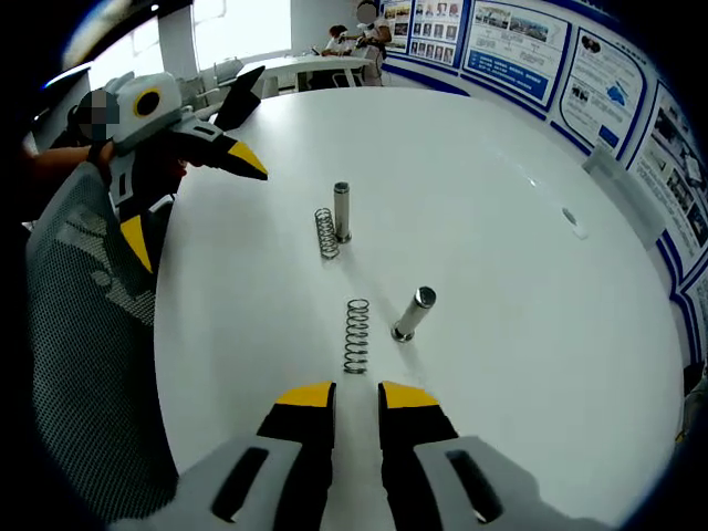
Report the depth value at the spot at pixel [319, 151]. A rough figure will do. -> 30 centimeters
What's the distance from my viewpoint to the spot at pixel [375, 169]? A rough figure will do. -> 28 centimeters
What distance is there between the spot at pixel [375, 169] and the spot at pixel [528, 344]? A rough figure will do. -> 26 centimeters
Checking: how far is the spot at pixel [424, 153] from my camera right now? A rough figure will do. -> 32 centimeters
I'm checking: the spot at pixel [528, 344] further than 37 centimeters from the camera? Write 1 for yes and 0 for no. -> 0
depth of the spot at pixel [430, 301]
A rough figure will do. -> 12 centimeters
